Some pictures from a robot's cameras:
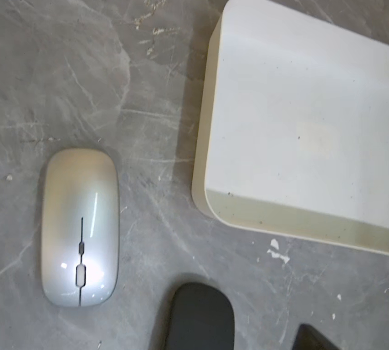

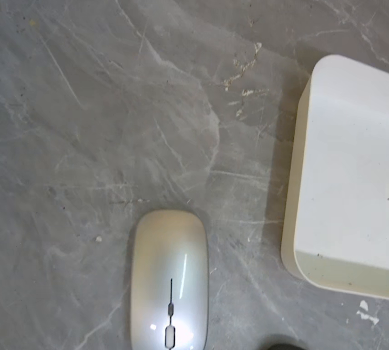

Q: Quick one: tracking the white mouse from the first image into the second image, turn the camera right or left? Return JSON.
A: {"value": "right"}
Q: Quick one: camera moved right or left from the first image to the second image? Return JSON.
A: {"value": "left"}
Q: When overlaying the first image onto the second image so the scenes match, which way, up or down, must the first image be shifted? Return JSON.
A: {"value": "down"}
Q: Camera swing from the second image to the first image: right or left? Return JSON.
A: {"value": "right"}
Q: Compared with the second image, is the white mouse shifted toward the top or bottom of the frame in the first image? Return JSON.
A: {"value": "top"}
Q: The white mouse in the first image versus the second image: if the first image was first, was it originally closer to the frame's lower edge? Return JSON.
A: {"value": "no"}
